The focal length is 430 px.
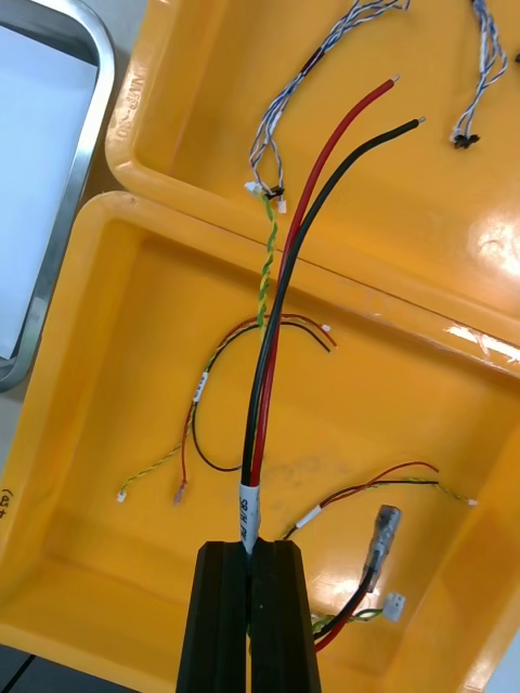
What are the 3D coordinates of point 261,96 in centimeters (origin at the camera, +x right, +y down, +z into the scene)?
(0.7, -16.4, 27.9)

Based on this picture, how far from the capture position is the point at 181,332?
0.309 m

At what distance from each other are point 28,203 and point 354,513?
12.98 inches

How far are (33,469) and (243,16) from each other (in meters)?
0.316

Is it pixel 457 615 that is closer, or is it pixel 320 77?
pixel 320 77

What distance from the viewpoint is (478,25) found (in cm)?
26.6

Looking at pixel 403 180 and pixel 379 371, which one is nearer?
pixel 403 180

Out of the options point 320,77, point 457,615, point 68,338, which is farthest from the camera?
point 457,615

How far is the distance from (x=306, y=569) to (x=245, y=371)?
0.551 feet

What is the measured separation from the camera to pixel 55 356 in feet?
0.814

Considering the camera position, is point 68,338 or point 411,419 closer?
point 68,338

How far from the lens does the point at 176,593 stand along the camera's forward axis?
1.135 ft

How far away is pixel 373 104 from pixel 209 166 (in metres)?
0.114

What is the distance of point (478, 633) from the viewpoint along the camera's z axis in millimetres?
283

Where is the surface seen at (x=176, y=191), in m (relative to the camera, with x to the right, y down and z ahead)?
(-0.040, -0.084, 0.230)

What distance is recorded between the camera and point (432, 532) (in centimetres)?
33.0

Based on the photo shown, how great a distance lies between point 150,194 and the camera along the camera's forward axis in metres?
0.230

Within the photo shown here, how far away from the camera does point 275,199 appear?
0.286 m

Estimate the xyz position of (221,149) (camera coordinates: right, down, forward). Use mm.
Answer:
(-20, -132, 285)

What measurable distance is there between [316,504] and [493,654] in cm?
14.4

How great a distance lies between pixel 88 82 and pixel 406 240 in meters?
0.237

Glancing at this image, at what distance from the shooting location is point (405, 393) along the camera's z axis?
0.312m

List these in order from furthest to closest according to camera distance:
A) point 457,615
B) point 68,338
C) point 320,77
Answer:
point 457,615 → point 320,77 → point 68,338
